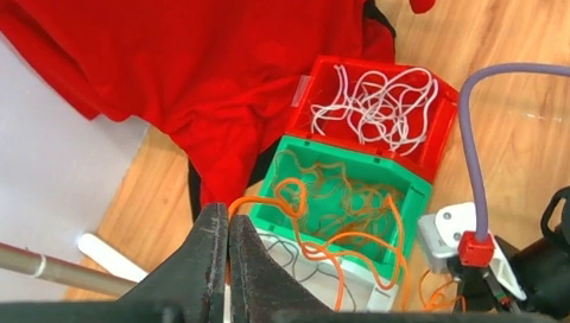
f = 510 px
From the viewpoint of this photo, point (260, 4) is 628mm away.
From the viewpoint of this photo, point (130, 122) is 791mm away.
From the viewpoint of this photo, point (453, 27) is 717mm away.
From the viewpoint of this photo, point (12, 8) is 547mm away.
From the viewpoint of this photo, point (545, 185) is 600mm away.
